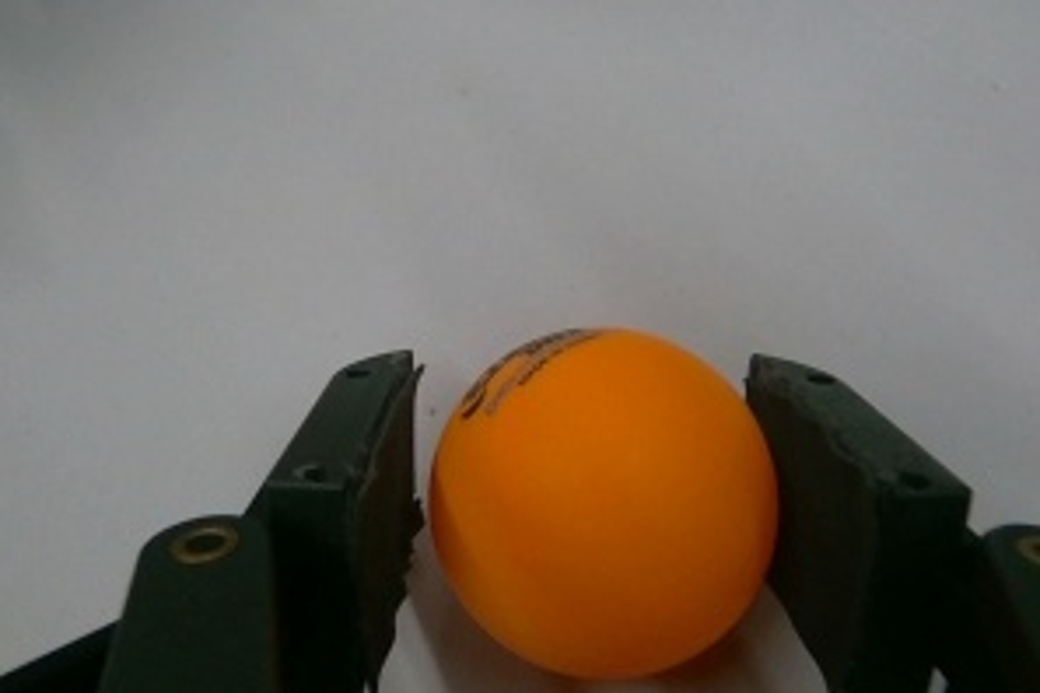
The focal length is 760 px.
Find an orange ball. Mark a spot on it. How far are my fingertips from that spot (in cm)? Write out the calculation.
Where the fingertips would meet: pixel (562, 411), depth ~ 11.2 cm
Orange ball: pixel (604, 498), depth ~ 6.3 cm
Ahead = object depth - fingertip depth = 6.3 - 11.2 = -4.9 cm
Right of the fingertips ~ -0.1 cm
Down from the fingertips ~ 0.4 cm
Straight-line distance = sqrt(ahead**2 + right**2 + down**2) = sqrt((-4.9)**2 + (-0.1)**2 + 0.4**2) = 4.9 cm
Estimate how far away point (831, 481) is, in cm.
7.1
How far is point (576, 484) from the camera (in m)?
0.063
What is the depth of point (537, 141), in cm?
14.7
